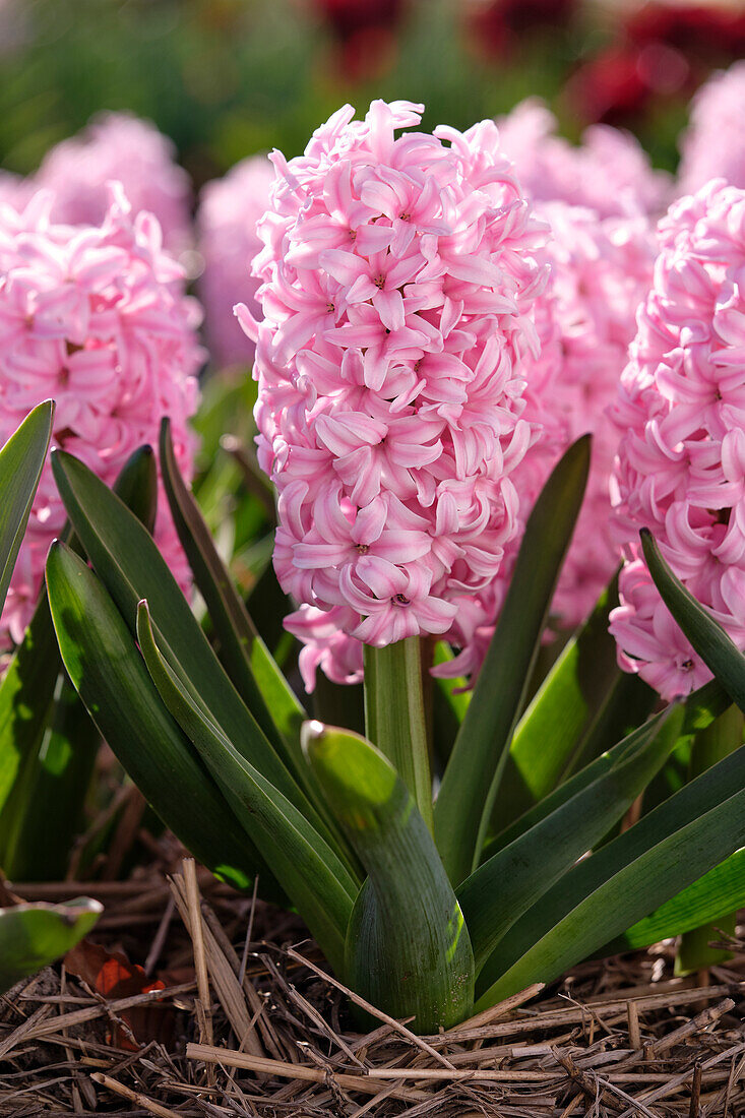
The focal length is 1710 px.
Question: What's the minimum gripper opening that fits around the flower stem at (398, 715)? (Unit: millimeters) Leave out the unit.
Answer: 14

Question: How far back from the lens is the flower stem at (398, 715)? (Unit: millimeters) Leave out the unit.
Answer: 408

Question: How far does the camera sit from the green leaf at (506, 671)? (Unit: millimeters) Leave out the unit.
Answer: 442

